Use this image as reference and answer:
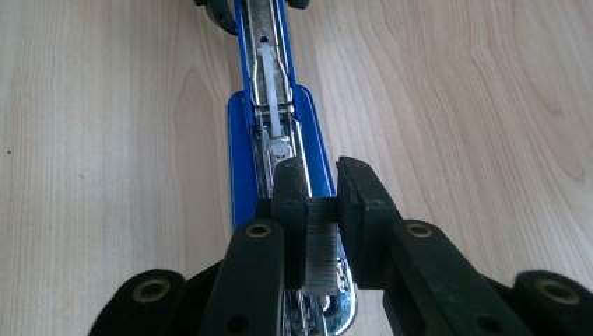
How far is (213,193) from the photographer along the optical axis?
0.166 meters

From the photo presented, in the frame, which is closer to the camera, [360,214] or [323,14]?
[360,214]

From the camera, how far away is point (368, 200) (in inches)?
2.99

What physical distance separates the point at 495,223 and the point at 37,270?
0.807ft

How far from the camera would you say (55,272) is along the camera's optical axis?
153 millimetres

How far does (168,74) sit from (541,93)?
23.4 centimetres

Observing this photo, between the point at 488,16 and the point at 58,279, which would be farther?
the point at 488,16

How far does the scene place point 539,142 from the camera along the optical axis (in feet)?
0.606

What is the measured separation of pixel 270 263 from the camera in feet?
0.200

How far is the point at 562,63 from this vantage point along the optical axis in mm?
199

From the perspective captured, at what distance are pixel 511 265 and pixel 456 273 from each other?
5.67 inches

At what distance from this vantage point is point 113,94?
0.176 m

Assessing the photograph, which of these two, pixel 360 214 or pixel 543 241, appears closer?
pixel 360 214

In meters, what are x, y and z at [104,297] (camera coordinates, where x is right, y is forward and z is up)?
(-0.096, 0.151, -0.065)

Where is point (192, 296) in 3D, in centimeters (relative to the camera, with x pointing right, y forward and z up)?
(-2.1, 6.2, -2.6)

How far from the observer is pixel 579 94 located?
0.637 ft

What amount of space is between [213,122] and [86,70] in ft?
0.272
